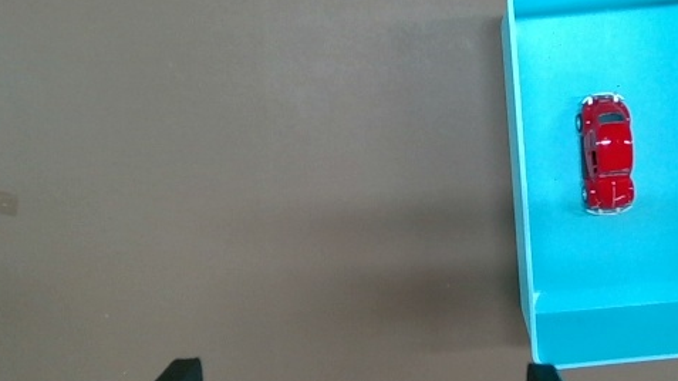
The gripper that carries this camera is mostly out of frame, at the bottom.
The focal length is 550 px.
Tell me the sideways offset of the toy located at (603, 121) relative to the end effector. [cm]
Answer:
right by 20
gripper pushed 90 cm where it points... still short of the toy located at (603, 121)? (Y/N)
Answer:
N
